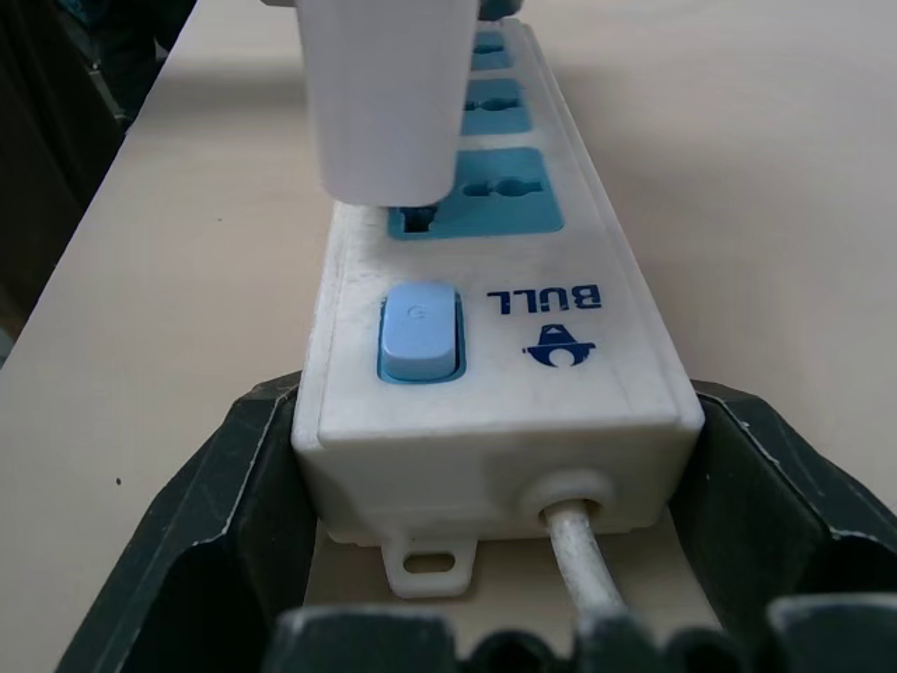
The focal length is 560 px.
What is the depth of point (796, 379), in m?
0.108
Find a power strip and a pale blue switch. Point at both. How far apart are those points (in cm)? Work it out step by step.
Power strip: at (494, 377), depth ≈ 7.4 cm
Pale blue switch: at (418, 335), depth ≈ 7.5 cm
Difference across the image ≈ 1.2 cm
Depth difference = 7.5 − 7.4 = 0.1 cm
Total distance = √(difference across the image² + depth difference²) = √(1.2² + 0.1²) = 1.2 cm
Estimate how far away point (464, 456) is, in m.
0.072
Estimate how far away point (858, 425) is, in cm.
10.1
